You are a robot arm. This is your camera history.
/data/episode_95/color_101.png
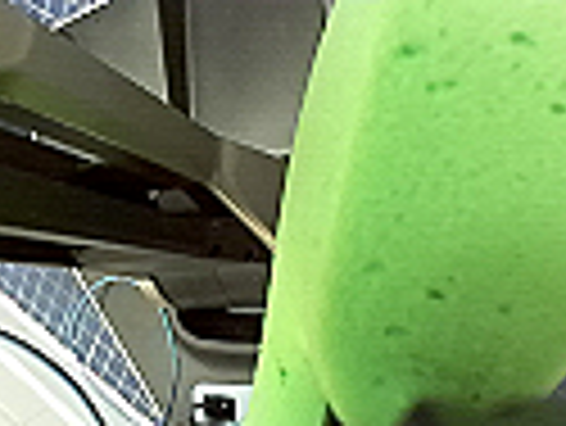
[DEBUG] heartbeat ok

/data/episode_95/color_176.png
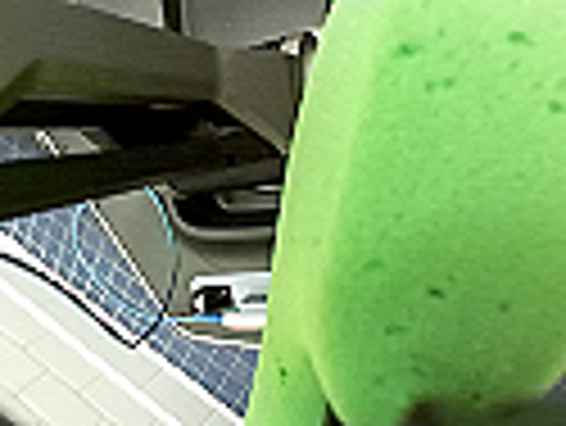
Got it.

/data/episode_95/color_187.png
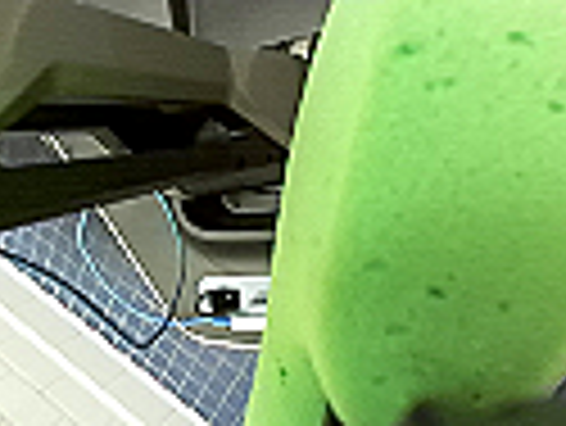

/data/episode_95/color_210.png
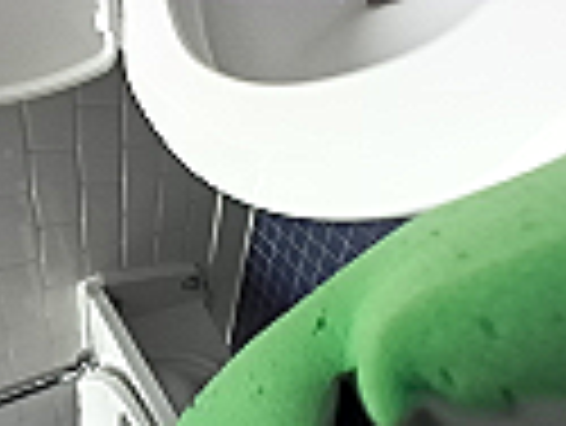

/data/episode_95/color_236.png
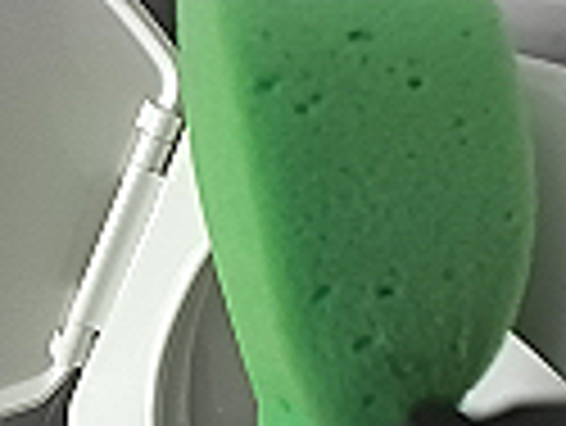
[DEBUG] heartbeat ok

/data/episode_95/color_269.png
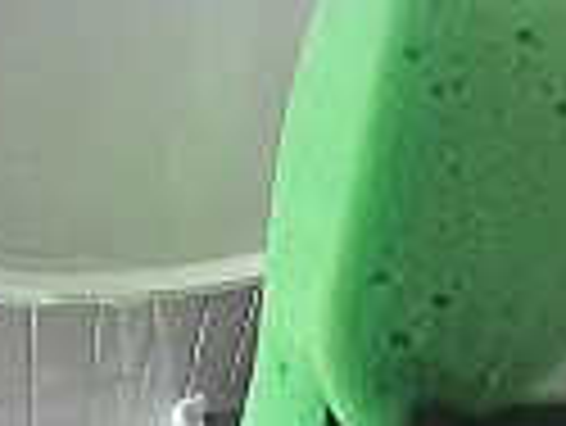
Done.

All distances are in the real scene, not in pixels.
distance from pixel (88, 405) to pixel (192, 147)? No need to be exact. ~583 mm
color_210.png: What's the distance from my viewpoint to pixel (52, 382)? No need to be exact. 862 mm or so.
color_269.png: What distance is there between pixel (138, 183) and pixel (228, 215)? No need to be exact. About 53 mm.
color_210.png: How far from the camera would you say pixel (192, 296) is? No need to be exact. 1052 mm, roughly.
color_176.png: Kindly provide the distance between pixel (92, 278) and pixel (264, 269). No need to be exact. About 738 mm, straight-line.
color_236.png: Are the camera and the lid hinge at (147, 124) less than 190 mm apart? No
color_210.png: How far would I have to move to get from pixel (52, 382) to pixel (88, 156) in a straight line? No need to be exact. 500 mm or so.
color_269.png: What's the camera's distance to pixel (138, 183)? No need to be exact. Looks like 224 mm.
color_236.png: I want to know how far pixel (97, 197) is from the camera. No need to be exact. I'd estimate 292 mm.
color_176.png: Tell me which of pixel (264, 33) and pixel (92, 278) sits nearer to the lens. That would be pixel (264, 33).
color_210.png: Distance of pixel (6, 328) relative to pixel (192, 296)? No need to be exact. Looks like 396 mm.
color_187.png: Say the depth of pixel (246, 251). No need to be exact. Close to 432 mm.
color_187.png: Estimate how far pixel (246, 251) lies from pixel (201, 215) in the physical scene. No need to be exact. About 66 mm.
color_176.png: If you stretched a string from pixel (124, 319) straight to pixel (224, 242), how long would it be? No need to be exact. Close to 683 mm.
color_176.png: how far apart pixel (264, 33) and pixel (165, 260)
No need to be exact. Somewhere around 280 mm.
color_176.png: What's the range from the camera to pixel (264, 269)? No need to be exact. It's 429 mm away.
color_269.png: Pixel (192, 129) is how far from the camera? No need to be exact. Roughly 227 mm.
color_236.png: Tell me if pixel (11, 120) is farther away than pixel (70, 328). No
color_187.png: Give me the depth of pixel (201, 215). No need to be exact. The depth is 444 mm.
